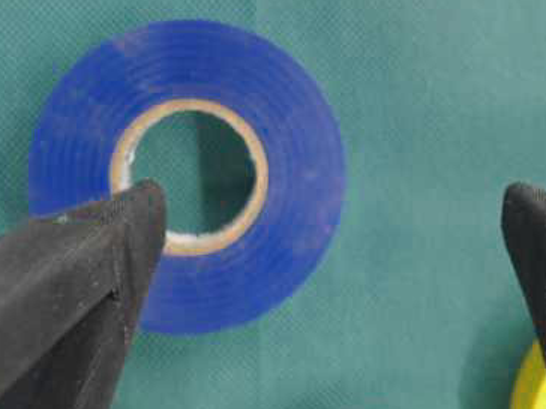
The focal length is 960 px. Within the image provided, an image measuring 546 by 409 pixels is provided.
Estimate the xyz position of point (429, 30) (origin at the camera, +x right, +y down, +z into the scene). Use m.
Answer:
(0.041, -0.046, 0.248)

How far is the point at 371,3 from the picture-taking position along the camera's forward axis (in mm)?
247

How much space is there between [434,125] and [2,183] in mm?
112

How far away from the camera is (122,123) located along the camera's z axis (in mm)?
228

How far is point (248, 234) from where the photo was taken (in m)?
0.231

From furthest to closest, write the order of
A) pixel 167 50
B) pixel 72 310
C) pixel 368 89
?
pixel 368 89 → pixel 167 50 → pixel 72 310

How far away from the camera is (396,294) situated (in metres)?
0.252

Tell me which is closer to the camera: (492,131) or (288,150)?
(288,150)

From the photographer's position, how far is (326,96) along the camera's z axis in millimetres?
248

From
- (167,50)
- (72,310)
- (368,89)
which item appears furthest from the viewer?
(368,89)

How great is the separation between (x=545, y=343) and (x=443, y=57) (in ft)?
0.391

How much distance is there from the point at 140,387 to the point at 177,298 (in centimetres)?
3.4

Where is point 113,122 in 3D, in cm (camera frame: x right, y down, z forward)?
(-3.8, -2.0, 22.8)

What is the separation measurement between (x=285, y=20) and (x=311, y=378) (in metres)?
0.094

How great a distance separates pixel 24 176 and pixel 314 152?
7.5 cm

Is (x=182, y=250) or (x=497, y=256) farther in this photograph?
(x=497, y=256)

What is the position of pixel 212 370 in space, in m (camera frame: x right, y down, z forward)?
(-0.016, 0.043, 0.252)

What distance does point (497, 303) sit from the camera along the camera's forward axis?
254mm

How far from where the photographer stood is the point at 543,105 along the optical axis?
25.0 cm

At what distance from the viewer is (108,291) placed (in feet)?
0.452

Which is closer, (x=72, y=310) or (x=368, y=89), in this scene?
(x=72, y=310)

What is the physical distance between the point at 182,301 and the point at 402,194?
0.065 m

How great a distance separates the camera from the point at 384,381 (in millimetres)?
253
